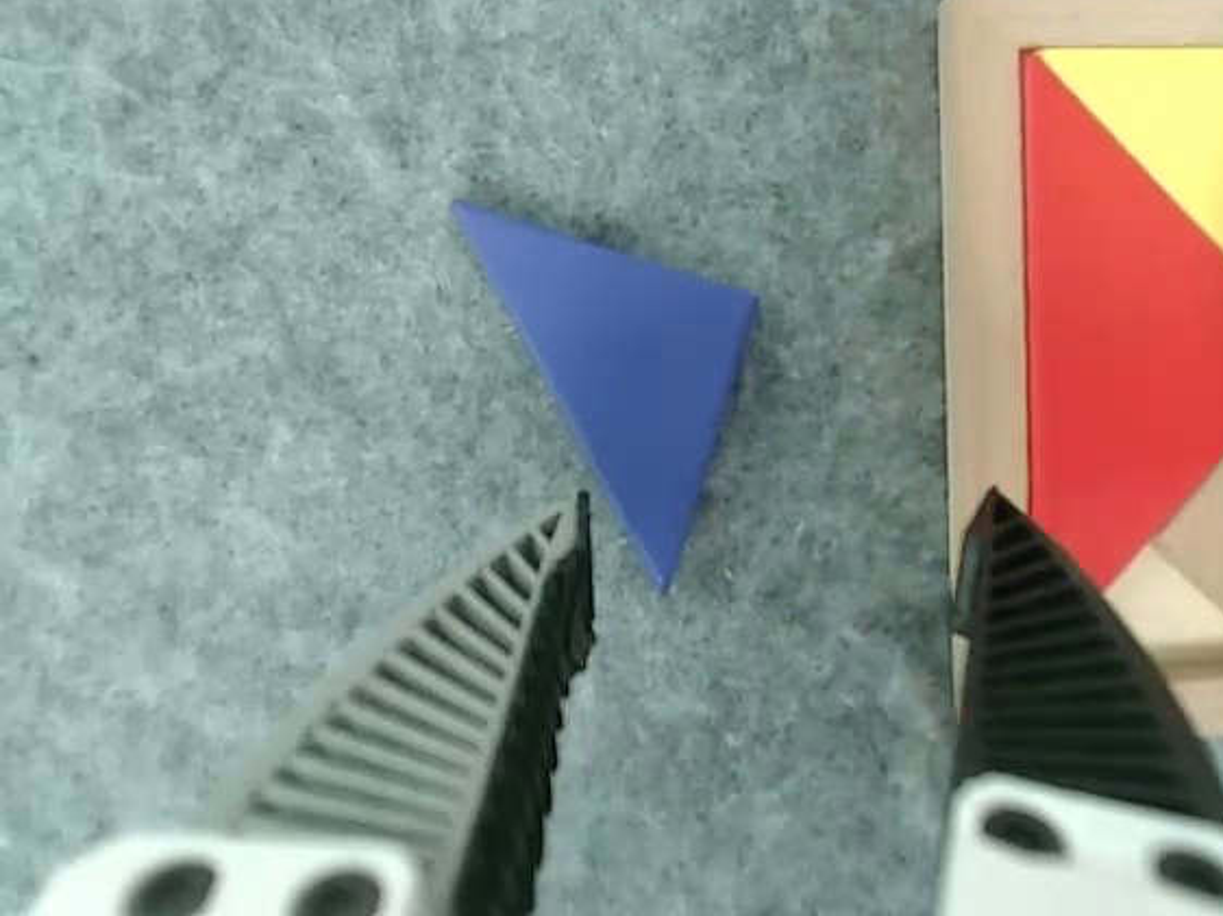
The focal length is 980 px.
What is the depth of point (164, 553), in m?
0.149
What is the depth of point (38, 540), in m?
0.147
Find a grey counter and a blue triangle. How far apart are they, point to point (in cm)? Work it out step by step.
Grey counter: pixel (260, 92), depth ≈ 15.0 cm
Blue triangle: pixel (619, 364), depth ≈ 14.7 cm
Gap in the image plane ≈ 6.9 cm
Depth gap = 15.0 − 14.7 = 0.3 cm
Straight-line distance = √(gap in the image plane² + depth gap²) = √(6.9² + 0.3²) = 6.9 cm
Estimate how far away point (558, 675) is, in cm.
10.9
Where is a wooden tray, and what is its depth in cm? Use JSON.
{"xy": [982, 264], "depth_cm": 15.7}
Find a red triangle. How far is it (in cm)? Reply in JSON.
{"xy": [1132, 327], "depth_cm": 15.7}
